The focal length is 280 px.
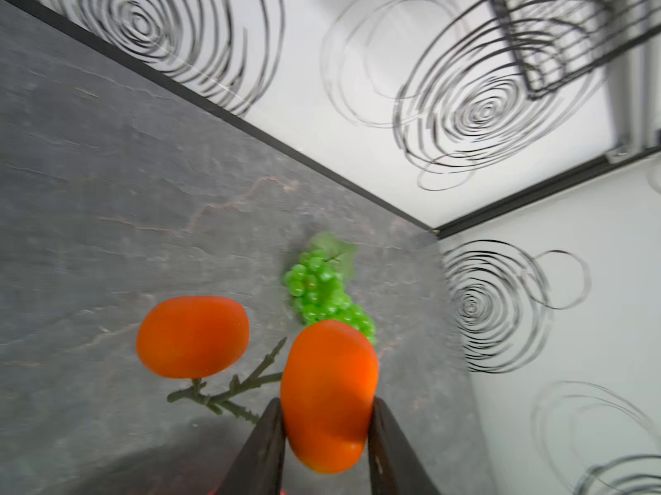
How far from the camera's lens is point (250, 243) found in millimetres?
343

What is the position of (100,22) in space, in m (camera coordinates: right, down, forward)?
(-0.257, -0.235, 0.309)

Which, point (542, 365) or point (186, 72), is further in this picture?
point (542, 365)

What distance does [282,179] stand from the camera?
420 mm

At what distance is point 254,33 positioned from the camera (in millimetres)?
342

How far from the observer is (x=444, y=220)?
0.78 meters

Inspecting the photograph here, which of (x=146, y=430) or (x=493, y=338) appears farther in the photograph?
(x=493, y=338)

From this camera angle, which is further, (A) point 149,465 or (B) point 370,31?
(B) point 370,31

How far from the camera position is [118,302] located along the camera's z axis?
0.23 meters

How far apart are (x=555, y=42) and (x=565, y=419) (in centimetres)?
63.3

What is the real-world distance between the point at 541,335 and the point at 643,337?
15.2cm

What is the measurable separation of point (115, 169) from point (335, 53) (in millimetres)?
294

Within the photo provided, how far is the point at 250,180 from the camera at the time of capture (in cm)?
37.6

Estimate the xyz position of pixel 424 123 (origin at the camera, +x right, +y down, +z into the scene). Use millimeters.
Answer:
(163, -202, 484)

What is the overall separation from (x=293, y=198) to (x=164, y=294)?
0.728ft

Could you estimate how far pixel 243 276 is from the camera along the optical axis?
1.056 ft

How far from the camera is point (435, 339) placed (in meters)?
0.58
